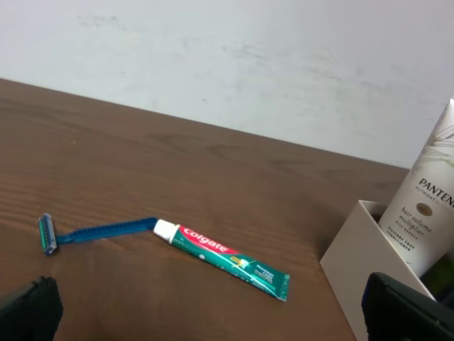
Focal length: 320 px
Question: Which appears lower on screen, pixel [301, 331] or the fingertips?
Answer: In the photo, pixel [301, 331] appears lower than the fingertips.

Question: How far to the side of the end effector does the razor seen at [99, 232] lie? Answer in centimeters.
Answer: That's 10.4 cm to the left.

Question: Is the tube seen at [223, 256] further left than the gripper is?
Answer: Nope.

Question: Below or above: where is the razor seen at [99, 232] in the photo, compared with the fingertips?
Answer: The razor seen at [99, 232] appears above the fingertips in the photo.

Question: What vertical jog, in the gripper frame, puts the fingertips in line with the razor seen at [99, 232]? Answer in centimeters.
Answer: The gripper should go 11.6 cm down.

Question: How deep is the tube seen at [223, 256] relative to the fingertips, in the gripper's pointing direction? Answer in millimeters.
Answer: Approx. 179 mm.

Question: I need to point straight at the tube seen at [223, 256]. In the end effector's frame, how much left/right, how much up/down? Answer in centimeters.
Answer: You'd move 1.8 cm to the right and 13.6 cm down.

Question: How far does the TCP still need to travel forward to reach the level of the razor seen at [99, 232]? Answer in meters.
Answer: Estimated 0.192 m.

